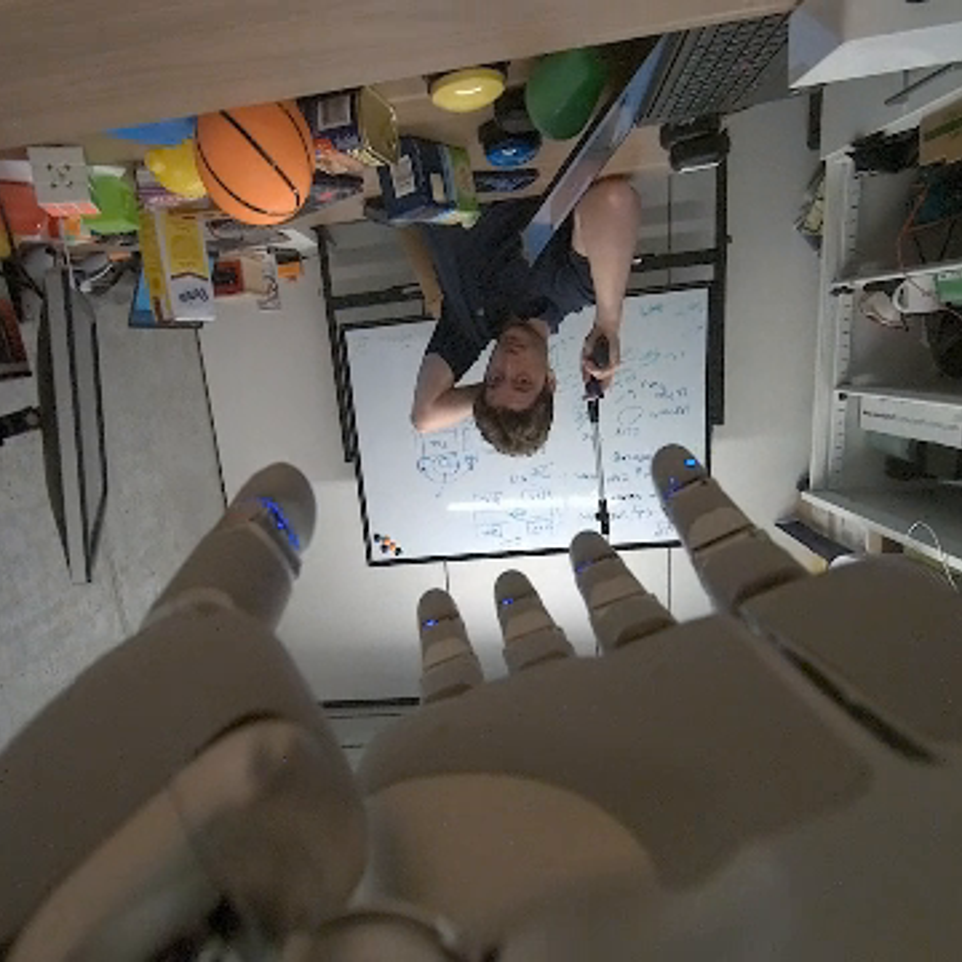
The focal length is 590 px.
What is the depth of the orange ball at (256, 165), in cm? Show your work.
Physical span ≈ 10.9 cm
Edge pixels: (199, 174), (315, 157)
Span in pixels = √((315 - 199)² + (174 - 157)²) = 117 px
Depth = focal length × physical span / span in pixels = 590 × 10.9 / 117 = 55.0 cm
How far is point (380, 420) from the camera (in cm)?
202.3
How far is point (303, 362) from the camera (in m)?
2.275
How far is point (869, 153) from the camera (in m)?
1.710
